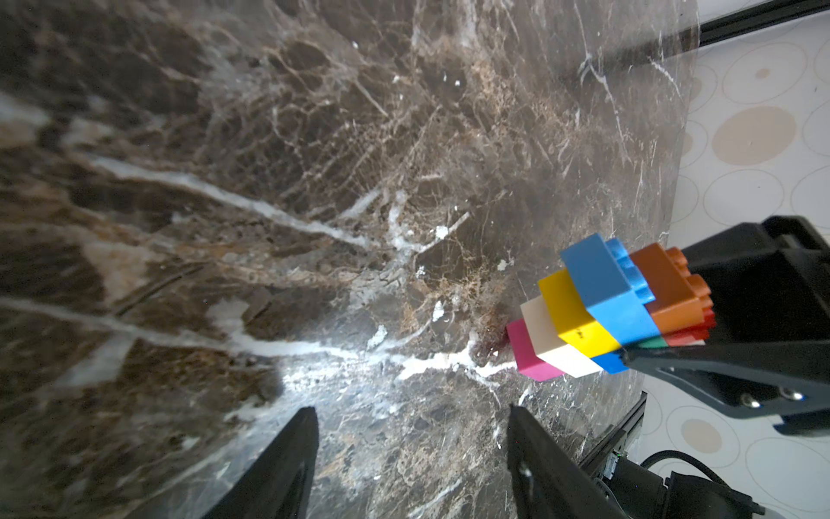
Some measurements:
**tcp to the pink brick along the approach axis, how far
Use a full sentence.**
Looking down the gripper's axis, the fingertips are behind the pink brick by 7.2 cm.

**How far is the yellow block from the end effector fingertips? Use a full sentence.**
The yellow block sits 10.5 cm from the gripper's fingertips.

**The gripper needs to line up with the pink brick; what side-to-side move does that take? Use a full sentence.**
The side offset from the fingertips to the pink brick works out to 7.8 cm to the right.

